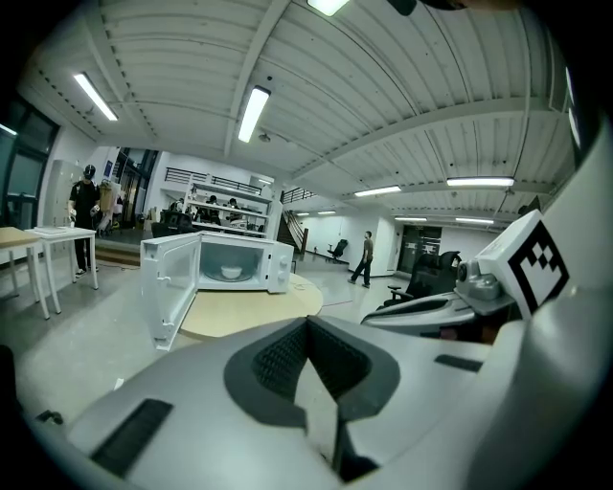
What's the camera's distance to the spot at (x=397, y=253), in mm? 5580 millimeters.
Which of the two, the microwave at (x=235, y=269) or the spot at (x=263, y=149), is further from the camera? The spot at (x=263, y=149).
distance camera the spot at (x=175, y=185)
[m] 4.159 meters.
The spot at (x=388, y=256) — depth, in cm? 545.4 centimeters.
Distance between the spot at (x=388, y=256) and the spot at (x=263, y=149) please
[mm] 5681 millimeters.
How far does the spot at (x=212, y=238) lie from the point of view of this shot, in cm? 55.1 centimeters.
